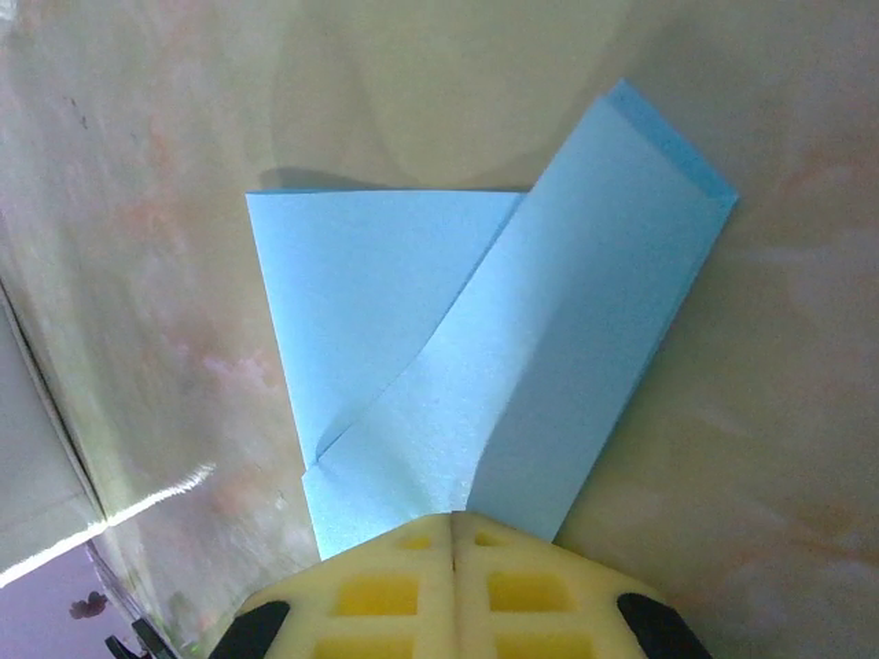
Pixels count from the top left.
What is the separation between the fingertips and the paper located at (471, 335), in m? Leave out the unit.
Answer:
0.040
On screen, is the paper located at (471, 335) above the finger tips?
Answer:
yes
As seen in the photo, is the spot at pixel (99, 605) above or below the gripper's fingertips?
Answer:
below
